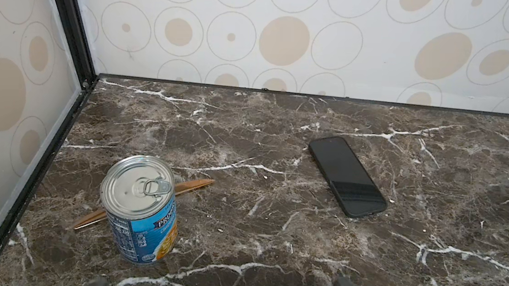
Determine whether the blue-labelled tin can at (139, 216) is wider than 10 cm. nope
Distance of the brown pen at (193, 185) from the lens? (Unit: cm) 49.2 cm
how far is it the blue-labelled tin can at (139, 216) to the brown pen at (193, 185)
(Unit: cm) 16.7 cm
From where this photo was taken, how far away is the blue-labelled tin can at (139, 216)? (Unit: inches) 13.0 in
